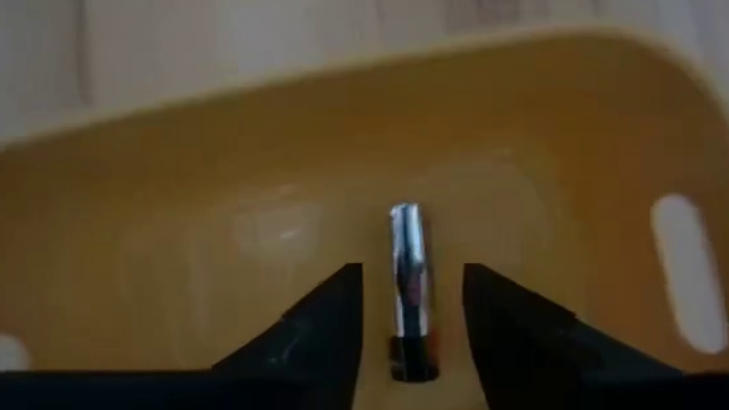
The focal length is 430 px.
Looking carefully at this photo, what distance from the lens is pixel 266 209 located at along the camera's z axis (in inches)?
5.20

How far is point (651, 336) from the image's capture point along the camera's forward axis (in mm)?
101

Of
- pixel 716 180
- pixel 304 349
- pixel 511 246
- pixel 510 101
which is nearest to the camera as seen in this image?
pixel 304 349

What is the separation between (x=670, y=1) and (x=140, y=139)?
0.537 feet

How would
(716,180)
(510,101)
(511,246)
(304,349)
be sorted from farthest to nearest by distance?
(511,246) → (510,101) → (716,180) → (304,349)

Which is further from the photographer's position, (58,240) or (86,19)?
(86,19)

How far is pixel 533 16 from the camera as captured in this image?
13.8 cm

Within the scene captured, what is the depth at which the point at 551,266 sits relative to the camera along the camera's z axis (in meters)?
0.127

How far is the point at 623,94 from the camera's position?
9.1 cm

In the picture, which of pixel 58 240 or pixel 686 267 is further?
pixel 686 267

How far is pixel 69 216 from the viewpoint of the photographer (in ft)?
0.344

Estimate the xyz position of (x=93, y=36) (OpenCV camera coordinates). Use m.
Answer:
(-0.087, -0.054, 0.138)

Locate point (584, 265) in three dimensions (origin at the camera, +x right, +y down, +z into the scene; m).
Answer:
(0.063, 0.017, 0.121)

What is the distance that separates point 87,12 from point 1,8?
27 millimetres

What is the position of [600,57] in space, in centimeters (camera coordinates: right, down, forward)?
(4.7, -2.9, 8.4)

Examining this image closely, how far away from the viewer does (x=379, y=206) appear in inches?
5.19

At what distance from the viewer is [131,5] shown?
0.456 ft

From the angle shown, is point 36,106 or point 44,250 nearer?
point 44,250

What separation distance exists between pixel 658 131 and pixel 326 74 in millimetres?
71

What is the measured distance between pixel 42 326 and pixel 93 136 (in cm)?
4.8

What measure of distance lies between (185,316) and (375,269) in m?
0.060

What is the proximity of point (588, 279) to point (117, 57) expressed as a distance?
0.159 m

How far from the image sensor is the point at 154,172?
0.113 m
